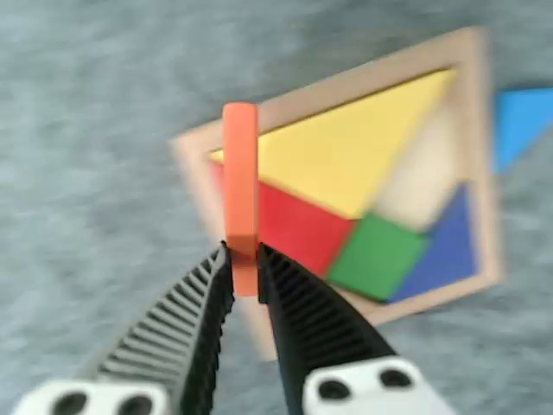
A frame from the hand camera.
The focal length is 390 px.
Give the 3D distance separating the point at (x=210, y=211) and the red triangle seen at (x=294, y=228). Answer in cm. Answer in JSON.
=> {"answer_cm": 3.9}
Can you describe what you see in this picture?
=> My black ribbed fingers are holding an orange piece above a wooden-framed puzzle tray with yellow, red, green and dark blue pieces in it, with a light blue piece lying outside the tray.
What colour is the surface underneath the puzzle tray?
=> The surface is a mottled grey.
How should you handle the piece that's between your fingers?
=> Keep a steady, gentle grip on its flat sides so it doesn't twist or slip out.
